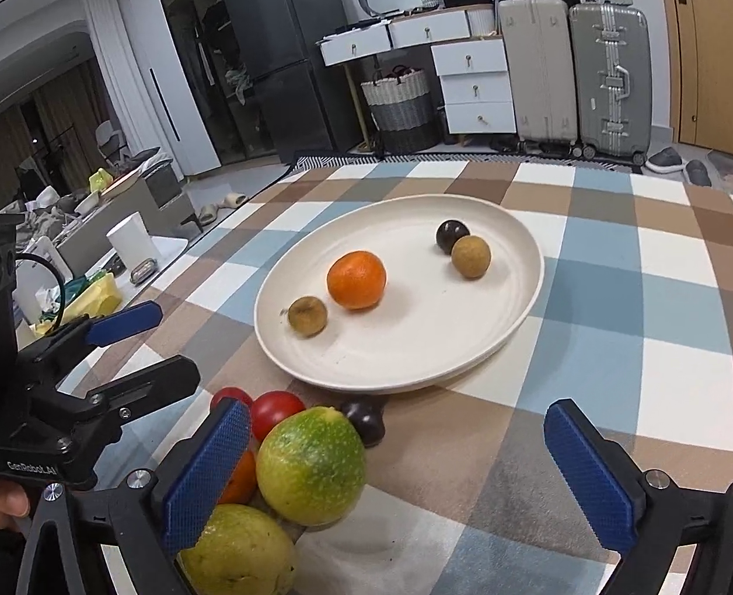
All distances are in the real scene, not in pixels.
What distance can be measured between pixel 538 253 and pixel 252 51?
230.6 centimetres

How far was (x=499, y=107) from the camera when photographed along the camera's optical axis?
1.451 m

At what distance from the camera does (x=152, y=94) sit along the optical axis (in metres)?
2.525

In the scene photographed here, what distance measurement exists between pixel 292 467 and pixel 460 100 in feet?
5.950

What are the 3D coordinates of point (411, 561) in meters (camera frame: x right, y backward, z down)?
(0.016, -0.119, 0.110)

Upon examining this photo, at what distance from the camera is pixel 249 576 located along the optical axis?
9.6 cm

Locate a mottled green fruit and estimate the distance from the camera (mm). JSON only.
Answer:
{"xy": [310, 466], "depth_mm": 128}

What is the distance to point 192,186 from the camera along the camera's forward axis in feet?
9.820

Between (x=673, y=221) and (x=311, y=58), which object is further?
(x=311, y=58)

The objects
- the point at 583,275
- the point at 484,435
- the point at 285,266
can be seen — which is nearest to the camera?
the point at 484,435

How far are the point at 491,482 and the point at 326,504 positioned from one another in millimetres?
72

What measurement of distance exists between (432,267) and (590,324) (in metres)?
0.120

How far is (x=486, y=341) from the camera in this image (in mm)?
195

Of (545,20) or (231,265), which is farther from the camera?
(545,20)

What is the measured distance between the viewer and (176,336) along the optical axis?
11.80 inches

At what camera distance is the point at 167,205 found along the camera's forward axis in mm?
1558

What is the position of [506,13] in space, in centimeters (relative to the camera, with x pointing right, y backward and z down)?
(56.7, -109.2, -123.6)

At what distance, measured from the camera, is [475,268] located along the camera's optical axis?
0.745 feet
